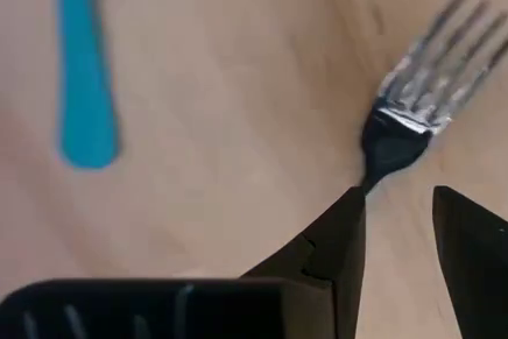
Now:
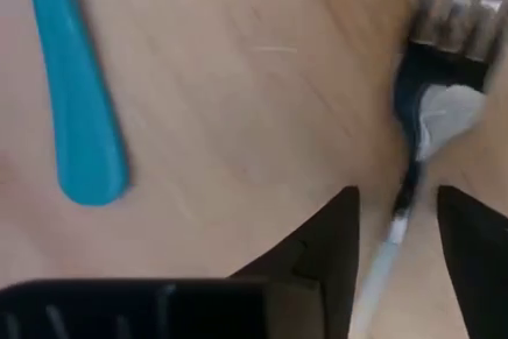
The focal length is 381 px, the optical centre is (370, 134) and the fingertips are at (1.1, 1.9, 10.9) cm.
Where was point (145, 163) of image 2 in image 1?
[133, 140]
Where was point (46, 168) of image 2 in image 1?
[49, 134]
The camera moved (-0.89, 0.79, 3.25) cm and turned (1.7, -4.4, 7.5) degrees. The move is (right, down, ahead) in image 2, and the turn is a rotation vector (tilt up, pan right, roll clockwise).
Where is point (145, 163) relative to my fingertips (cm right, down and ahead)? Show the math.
Same point in image 1: (133, 140)
Lens distortion: small
Without the rotation = (133, 140) rotated by (-1.7, 4.4, -7.5) degrees = (175, 179)
Parallax in x = 175 - 145 = 30 px
Pixels from centre = 175 - 370 = -195 px
Depth = (focal length * move right - pixels from centre * move ahead) / parallax = (381 * (-0.89) - (-195) * 3.25) / 30 = (-339.09 - (-633.75)) / 30 = 294.66 / 30 = 9.8 cm
Right of the camera = (x - centre x) * depth / focal length = (145 - 370) * 9.8 / 381 = -5.8 cm
Down from the camera = (y - centre y) * depth / focal length = (163 - 134) * 9.8 / 381 = 0.7 cm
From the fingertips = (right, down, depth) - fingertips = (-5.8, 0.7, 9.8) - (1.1, 1.9, 10.9) = (-6.9, -1.2, -1.1) cm
Between the fingers? no
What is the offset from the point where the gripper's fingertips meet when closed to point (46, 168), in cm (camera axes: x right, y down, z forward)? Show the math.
Same point in image 1: (49, 134)
Lens distortion: small
Without the rotation = (49, 134) rotated by (-1.7, 4.4, -7.5) degrees = (99, 183)
Parallax in x = 99 - 46 = 53 px
Pixels from centre = 99 - 370 = -271 px
Depth = (focal length * move right - pixels from centre * move ahead) / parallax = (381 * (-0.89) - (-271) * 3.25) / 53 = (-339.09 - (-880.75)) / 53 = 541.66 / 53 = 10.2 cm
Right of the camera = (x - centre x) * depth / focal length = (46 - 370) * 10.2 / 381 = -8.7 cm
Down from the camera = (y - centre y) * depth / focal length = (168 - 134) * 10.2 / 381 = 0.9 cm
From the fingertips = (right, down, depth) - fingertips = (-8.7, 0.9, 10.2) - (1.1, 1.9, 10.9) = (-9.8, -1.0, -0.7) cm
Between the fingers? no
